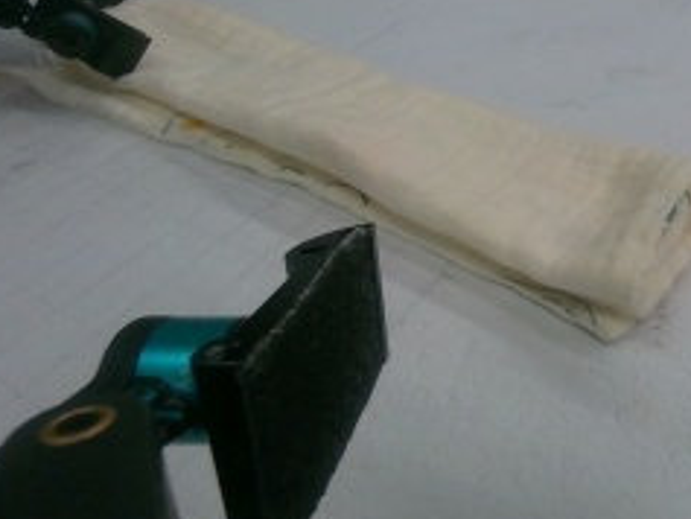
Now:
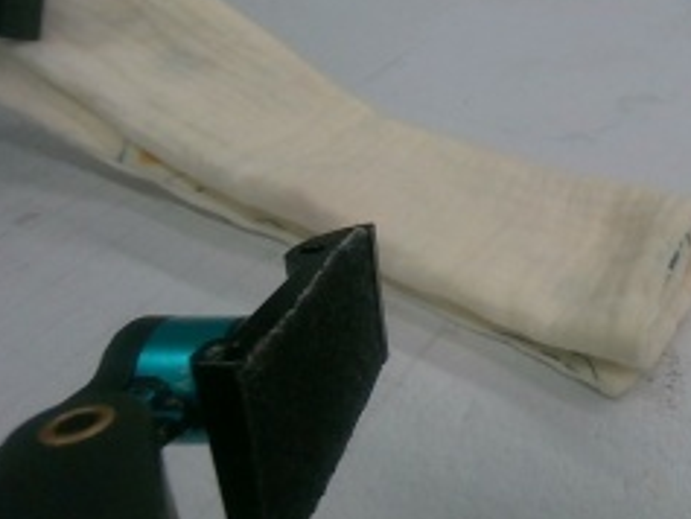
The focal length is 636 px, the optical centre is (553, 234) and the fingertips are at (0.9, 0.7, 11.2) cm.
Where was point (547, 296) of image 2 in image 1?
[549, 241]
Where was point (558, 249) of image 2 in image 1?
[563, 201]
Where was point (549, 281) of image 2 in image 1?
[552, 228]
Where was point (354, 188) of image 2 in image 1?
[375, 134]
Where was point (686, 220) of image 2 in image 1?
[686, 179]
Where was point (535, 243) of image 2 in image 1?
[542, 194]
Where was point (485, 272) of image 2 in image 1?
[493, 215]
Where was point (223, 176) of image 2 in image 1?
[254, 120]
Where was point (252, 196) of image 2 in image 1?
[278, 138]
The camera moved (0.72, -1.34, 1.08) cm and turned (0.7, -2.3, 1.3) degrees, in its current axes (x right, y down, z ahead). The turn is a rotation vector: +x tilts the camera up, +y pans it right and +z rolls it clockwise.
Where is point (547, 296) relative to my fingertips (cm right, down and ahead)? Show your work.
Match in image 1: (549, 241)
Lens distortion: small
With the camera's turn undone = (549, 241) rotated by (-0.7, 2.3, -1.3) degrees = (575, 249)
Shift in y = 249 - 296 = -47 px
Pixels from centre = 249 - 234 = 15 px
Depth = (focal length * move down - pixels from centre * move ahead) / shift = (636 * (-1.34) - 15 * 1.08) / (-47) = (-852.24 - 16.2) / (-47) = -868.44 / (-47) = 18.5 cm
Right of the camera = (x - centre x) * depth / focal length = (547 - 553) * 18.5 / 636 = -0.2 cm
Down from the camera = (y - centre y) * depth / focal length = (296 - 234) * 18.5 / 636 = 1.8 cm
Offset = (right, down, depth) - fingertips = (-0.2, 1.8, 18.5) - (0.9, 0.7, 11.2) = (-1.1, 1.1, 7.3) cm
If I closed now, would that point be between the fingertips? no
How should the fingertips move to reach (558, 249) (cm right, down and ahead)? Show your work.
Match in image 1: (563, 201)
Lens distortion: small
With the camera's turn undone = (563, 201) rotated by (-0.7, 2.3, -1.3) degrees = (588, 208)
Shift in y = 208 - 249 = -41 px
Pixels from centre = 208 - 234 = -26 px
Depth = (focal length * move down - pixels from centre * move ahead) / shift = (636 * (-1.34) - (-26) * 1.08) / (-41) = (-852.24 - (-28.08)) / (-41) = -824.16 / (-41) = 20.1 cm
Right of the camera = (x - centre x) * depth / focal length = (558 - 553) * 20.1 / 636 = 0.2 cm
Down from the camera = (y - centre y) * depth / focal length = (249 - 234) * 20.1 / 636 = 0.5 cm
Offset = (right, down, depth) - fingertips = (0.2, 0.5, 20.1) - (0.9, 0.7, 11.2) = (-0.7, -0.2, 8.9) cm
If I closed now, would that point be between the fingertips? no
